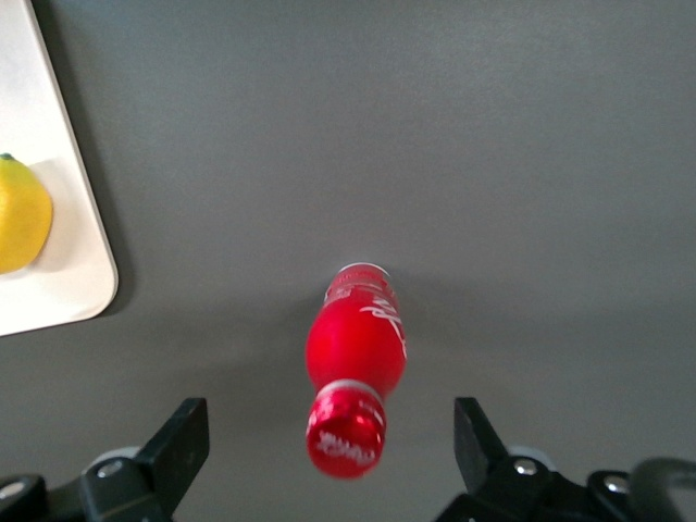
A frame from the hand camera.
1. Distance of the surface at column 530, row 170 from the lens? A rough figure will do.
11 inches.
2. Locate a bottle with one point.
column 355, row 364
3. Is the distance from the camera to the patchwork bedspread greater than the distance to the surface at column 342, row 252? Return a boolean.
I can't spot any patchwork bedspread.
